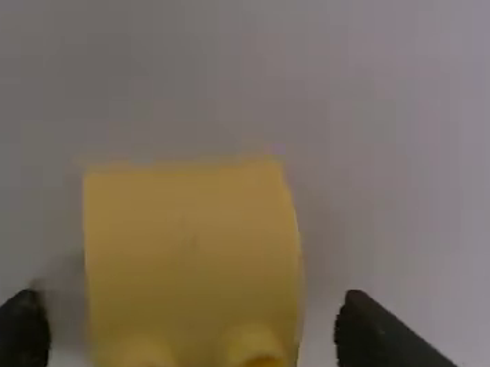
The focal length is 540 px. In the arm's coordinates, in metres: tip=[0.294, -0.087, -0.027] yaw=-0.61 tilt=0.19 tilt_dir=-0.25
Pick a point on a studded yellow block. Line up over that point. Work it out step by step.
Studded yellow block: at (192, 266)
Going straight down, the gripper lands at: (189, 322)
Gap right in the picture ≈ -0.002 m
Gap up in the picture ≈ 0.022 m
Picture right, in the arm's axes = (cos(yaw), sin(yaw)) = (cos(-0.61), sin(-0.61)) = (0.820, -0.573)
Picture up, in the arm's axes = (-sin(yaw), cos(yaw)) = (0.573, 0.820)
Move = gap right × picture right + gap up × picture up = -0.002 × (0.820, -0.573) + 0.022 × (0.573, 0.820) = (0.011, 0.019) m
Target = tip + move = (0.294, -0.087) + (0.011, 0.019) = (0.305, -0.068) m
Length of the move = √(0.011² + 0.019²) = 0.022 m
Lined up to begin with (within 0.02 m)? 0.022 ≥ 0.02, so no
